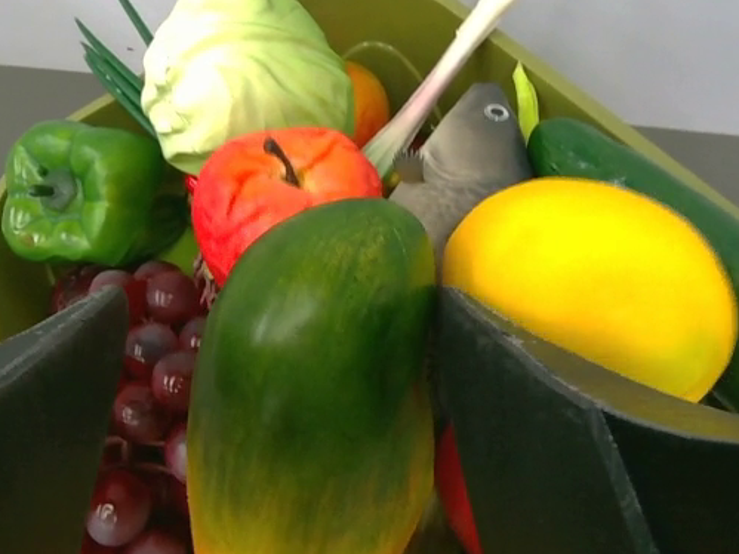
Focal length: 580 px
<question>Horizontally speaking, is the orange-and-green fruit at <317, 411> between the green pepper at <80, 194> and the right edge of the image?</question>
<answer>Yes.</answer>
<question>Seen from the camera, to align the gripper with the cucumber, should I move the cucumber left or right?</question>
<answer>Left.</answer>
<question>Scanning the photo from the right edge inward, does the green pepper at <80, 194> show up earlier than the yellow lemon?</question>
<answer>No.</answer>
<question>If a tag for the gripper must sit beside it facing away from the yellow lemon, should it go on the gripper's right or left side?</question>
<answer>Left.</answer>
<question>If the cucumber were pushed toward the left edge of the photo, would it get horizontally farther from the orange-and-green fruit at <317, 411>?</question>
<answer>No.</answer>
